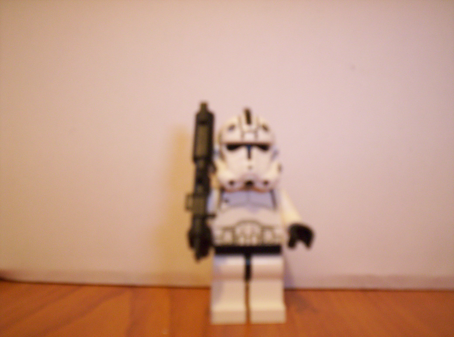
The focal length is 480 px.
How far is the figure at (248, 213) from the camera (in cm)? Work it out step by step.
Opposite edges: (245, 108), (253, 322)
Actual size: about 4.7 cm
Apparent size = sqrt((253 - 245)^2 + (322 - 108)^2) = 214 px
Distance = focal length * actual size / apparent size = 480 * 4.7 / 214 = 10.5 cm
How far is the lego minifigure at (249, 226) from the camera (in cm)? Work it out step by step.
Opposite edges: (247, 107), (246, 322)
Actual size: about 4.7 cm
Apparent size = sqrt((247 - 246)^2 + (322 - 107)^2) = 215 px
Distance = focal length * actual size / apparent size = 480 * 4.7 / 215 = 10.5 cm
